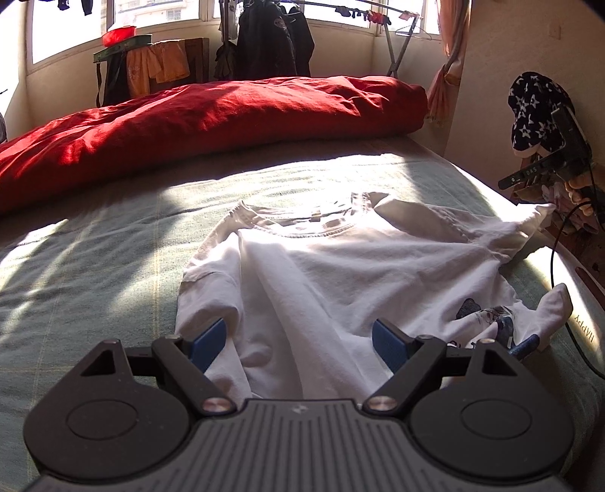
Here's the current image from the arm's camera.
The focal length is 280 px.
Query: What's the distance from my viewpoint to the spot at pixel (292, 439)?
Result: It's about 4.7 centimeters away.
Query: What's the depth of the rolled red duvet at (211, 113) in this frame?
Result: Roughly 55.4 centimeters from the viewpoint.
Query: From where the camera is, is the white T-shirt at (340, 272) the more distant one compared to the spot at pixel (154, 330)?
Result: yes
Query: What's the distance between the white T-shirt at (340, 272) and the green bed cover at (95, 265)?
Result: Approximately 32.9 centimeters.
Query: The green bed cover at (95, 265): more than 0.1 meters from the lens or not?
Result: yes
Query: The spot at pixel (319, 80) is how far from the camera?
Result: I'd estimate 80.1 centimeters.
